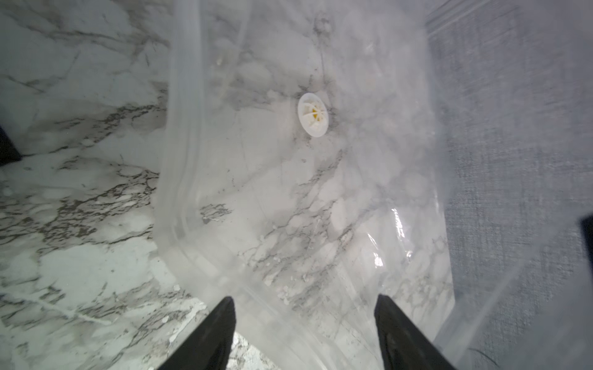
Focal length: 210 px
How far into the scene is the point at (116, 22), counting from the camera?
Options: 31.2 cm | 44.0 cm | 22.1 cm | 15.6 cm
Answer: 15.6 cm
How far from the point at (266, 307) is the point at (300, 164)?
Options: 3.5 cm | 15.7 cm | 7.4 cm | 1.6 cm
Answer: 15.7 cm
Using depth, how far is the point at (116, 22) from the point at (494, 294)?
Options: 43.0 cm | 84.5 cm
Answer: 84.5 cm
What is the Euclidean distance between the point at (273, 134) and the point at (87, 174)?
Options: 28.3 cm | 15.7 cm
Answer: 15.7 cm
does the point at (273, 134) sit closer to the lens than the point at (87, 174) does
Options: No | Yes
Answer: No
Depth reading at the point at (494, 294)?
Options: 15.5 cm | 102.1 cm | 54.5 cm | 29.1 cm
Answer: 54.5 cm
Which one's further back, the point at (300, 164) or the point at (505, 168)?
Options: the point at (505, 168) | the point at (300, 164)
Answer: the point at (505, 168)
